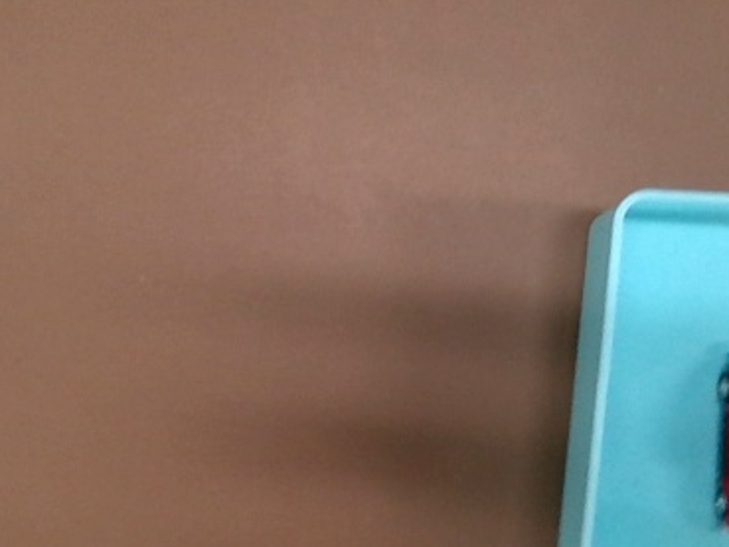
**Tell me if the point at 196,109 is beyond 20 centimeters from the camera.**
yes

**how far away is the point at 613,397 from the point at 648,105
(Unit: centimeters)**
17.4

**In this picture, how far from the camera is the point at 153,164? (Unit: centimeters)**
48.6

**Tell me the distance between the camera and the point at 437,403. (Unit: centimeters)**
48.4

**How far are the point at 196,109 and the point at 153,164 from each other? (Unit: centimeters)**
4.5

